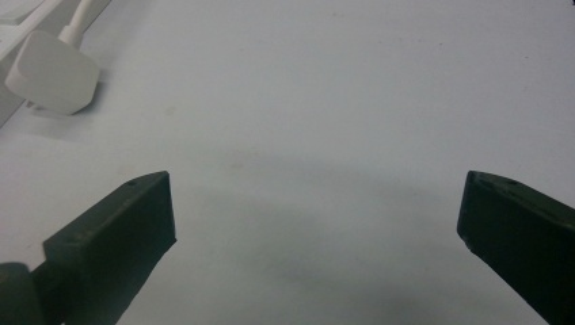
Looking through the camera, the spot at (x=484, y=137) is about 6.0in away.
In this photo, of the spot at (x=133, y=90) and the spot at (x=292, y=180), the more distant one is the spot at (x=133, y=90).
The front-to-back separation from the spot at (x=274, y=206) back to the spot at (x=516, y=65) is 1.6in.
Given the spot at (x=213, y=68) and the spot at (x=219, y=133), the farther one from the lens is the spot at (x=213, y=68).
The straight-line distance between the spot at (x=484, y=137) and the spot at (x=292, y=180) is 4.1in.
